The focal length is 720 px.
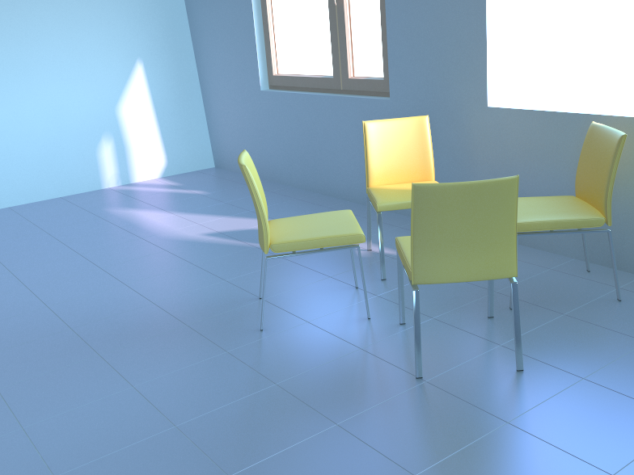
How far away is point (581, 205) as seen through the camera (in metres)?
3.06

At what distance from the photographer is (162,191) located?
5602 mm

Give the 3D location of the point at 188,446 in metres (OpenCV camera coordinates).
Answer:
(-0.40, 0.64, 2.22)

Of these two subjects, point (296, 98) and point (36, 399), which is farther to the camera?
point (296, 98)

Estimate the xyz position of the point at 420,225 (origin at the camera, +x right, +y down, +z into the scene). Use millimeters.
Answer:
(343, -39, 2368)

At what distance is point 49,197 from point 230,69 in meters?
1.75

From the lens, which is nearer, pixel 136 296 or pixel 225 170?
pixel 136 296

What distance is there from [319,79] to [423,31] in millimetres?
1120

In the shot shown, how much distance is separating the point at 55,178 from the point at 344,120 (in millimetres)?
2456

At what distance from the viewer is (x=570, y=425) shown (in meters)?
2.17

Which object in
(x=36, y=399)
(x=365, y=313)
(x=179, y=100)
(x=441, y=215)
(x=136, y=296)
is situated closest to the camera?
(x=441, y=215)

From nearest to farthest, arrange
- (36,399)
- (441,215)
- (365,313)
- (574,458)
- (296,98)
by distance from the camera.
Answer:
(574,458) → (441,215) → (36,399) → (365,313) → (296,98)

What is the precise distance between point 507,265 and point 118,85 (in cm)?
430

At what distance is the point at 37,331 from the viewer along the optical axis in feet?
10.4

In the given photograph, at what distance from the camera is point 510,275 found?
95.8 inches

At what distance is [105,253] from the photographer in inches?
165

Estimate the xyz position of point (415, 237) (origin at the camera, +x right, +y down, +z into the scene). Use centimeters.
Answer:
(33, 0, 239)

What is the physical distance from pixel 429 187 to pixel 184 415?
1101 mm

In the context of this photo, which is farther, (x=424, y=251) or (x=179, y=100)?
(x=179, y=100)

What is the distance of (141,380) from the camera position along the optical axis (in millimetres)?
2659

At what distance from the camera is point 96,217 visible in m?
4.99

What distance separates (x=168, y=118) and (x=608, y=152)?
409 centimetres

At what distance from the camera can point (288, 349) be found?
9.20 feet
